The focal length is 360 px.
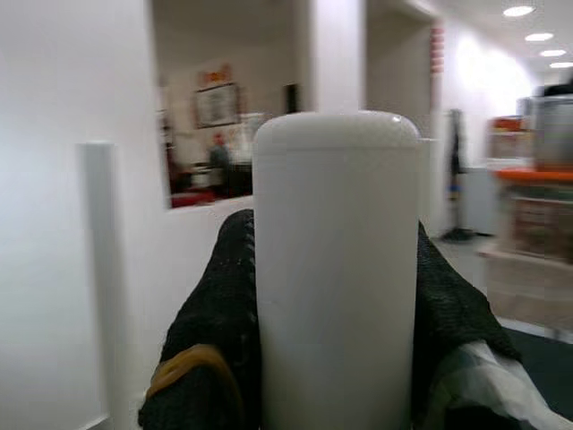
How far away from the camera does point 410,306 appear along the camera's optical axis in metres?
0.06

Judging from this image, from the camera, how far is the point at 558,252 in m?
0.90

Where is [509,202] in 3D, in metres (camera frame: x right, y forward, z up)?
(0.584, 0.947, 0.025)

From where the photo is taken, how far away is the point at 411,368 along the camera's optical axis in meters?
0.06

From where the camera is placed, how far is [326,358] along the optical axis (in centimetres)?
6.4

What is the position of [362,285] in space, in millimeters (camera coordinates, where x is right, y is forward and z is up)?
(12, 57, -12)

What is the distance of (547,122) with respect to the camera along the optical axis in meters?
0.93

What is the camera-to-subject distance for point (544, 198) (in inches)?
35.73

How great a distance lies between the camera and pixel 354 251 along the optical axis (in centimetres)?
5.6

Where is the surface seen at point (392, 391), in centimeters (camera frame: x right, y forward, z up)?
(1.9, 6.4, -3.2)

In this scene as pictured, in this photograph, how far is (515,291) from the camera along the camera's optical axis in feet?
3.10

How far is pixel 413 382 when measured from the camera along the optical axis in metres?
0.06
